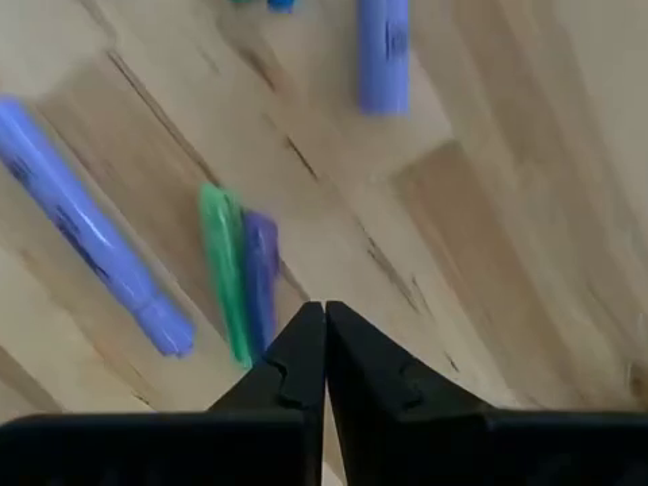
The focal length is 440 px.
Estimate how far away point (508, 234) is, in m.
0.186
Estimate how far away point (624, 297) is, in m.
0.196
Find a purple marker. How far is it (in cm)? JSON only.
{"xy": [3, 123], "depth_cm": 15.3}
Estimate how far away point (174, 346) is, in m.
0.184
